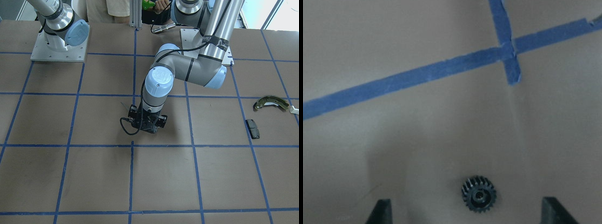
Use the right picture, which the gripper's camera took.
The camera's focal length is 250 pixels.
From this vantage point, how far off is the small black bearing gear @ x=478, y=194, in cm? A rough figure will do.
Close to 17 cm.
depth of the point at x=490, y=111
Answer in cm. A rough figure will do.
16 cm.
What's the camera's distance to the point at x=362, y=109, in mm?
Depth: 153 mm.
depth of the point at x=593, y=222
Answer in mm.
Roughly 186 mm.
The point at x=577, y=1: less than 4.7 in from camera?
no
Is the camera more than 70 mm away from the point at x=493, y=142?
yes
